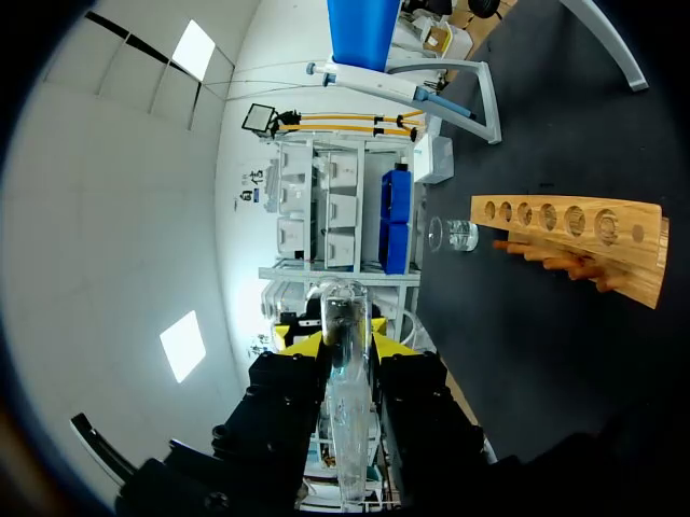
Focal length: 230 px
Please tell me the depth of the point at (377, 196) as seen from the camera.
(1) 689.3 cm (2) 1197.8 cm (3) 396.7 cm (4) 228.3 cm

4

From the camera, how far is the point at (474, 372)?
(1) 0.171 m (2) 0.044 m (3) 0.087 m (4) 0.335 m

4

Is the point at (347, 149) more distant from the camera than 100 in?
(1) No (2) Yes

1

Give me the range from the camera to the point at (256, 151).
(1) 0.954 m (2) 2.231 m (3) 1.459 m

2

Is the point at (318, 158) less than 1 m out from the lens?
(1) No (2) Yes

1

